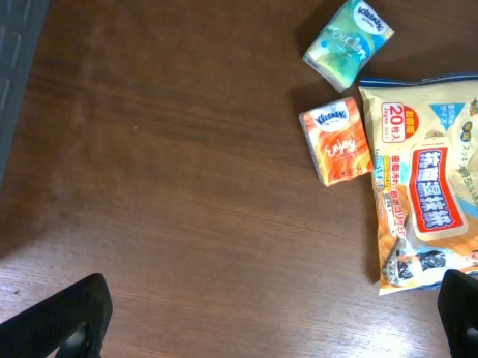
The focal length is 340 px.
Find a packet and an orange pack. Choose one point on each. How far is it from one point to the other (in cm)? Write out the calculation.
Packet: at (428, 115), depth: about 31.9 cm
Orange pack: at (332, 125), depth: about 31.1 cm
Gap across the image: about 9.4 cm
Depth gap = 31.9 - 31.1 = 0.8 cm
Straight-line distance = sqrt(gap across the image^2 + depth gap^2) = sqrt(9.4^2 + 0.8^2) = 9.4 cm
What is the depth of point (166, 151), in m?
0.328
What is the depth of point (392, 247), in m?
0.335
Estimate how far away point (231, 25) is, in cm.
32.5
